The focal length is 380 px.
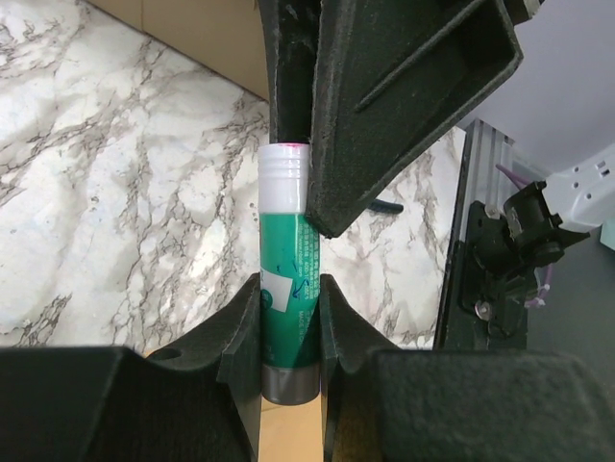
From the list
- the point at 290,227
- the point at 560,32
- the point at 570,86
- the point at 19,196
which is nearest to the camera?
the point at 290,227

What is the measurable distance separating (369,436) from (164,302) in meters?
0.37

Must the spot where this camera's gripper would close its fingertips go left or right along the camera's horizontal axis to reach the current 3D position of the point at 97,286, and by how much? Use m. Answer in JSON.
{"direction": "left", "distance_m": 0.195}

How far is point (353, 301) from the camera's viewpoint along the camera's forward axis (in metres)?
0.45

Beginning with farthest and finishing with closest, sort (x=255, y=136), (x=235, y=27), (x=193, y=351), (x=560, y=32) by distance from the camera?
(x=560, y=32), (x=255, y=136), (x=235, y=27), (x=193, y=351)

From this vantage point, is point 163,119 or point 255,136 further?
point 255,136

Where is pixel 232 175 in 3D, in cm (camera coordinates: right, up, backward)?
(-9.7, 7.4, -46.5)

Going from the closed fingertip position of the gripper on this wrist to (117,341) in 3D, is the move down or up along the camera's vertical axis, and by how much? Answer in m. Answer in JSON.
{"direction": "down", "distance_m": 0.077}

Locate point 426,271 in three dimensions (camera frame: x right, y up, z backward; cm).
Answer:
(15.7, -4.9, -51.1)

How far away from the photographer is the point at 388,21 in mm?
105

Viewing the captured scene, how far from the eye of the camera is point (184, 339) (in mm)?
82

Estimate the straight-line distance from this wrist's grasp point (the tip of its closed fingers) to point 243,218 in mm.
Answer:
306

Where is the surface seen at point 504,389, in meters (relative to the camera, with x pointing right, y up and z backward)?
(0.016, -0.013, -0.032)

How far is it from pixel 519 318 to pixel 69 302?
0.55 meters

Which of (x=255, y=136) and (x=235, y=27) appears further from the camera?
(x=255, y=136)

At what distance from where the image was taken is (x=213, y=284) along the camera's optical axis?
39.5 centimetres

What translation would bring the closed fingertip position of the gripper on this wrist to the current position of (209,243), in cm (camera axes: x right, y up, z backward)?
(-10.4, 1.1, -26.6)

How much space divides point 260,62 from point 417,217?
30.3 cm

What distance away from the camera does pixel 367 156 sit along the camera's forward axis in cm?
11.0

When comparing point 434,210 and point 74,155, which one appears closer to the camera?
point 74,155

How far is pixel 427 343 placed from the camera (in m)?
0.46

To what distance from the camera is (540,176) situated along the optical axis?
0.73 metres

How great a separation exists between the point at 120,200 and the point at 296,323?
14.48 inches

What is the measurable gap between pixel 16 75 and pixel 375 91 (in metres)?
0.49

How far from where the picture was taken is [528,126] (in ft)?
2.29

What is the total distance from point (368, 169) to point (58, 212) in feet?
1.22

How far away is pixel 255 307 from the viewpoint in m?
0.11
